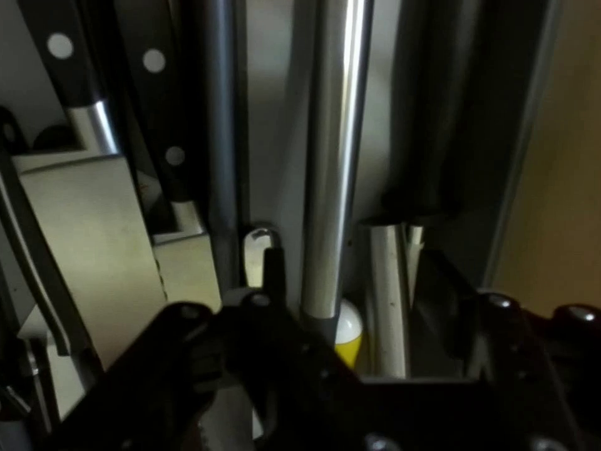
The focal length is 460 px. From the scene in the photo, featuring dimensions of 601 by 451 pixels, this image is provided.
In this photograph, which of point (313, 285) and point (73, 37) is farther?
point (313, 285)

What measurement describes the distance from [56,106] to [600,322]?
184mm

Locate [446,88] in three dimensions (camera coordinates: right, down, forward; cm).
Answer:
(5.6, -5.2, 18.1)

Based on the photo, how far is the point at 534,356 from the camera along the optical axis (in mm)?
98

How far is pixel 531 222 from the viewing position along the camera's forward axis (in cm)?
20.9

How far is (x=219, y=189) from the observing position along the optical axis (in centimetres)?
17.8

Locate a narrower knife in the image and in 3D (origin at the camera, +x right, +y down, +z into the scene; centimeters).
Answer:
(186, 263), at (-4.9, 1.6, 19.3)

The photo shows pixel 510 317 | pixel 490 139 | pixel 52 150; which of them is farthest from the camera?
pixel 490 139

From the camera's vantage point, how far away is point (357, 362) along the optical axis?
9.47 inches

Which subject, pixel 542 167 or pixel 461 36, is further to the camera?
pixel 542 167

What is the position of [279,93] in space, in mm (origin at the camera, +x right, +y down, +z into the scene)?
(-9, -54, 188)

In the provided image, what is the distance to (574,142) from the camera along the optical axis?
0.19m

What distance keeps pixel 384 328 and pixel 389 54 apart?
12.3cm

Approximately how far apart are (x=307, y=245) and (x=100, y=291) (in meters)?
0.09

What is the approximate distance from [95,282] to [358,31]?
138 millimetres

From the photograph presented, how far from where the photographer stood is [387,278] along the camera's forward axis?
216mm

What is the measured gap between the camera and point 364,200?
21.8 centimetres

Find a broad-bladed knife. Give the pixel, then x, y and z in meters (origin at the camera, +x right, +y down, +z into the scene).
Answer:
[91,231], at (-0.080, 0.002, 0.170)

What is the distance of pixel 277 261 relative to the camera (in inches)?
5.93
